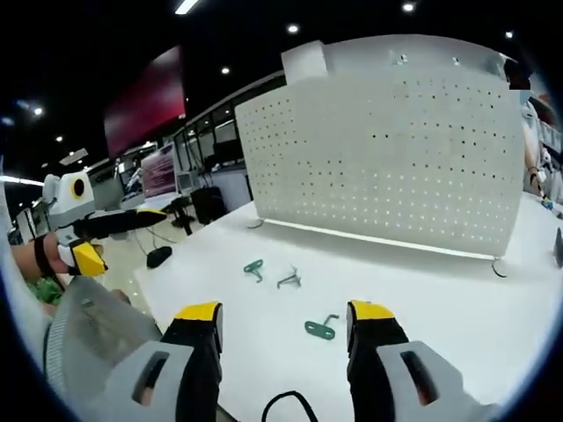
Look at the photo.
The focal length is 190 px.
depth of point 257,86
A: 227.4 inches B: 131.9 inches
B

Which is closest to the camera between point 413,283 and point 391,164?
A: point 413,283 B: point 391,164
A

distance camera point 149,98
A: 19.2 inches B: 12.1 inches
A

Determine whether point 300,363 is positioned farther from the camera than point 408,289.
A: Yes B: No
B

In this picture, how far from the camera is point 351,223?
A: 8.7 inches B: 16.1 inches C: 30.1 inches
B

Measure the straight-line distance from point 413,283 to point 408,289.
0.7 inches

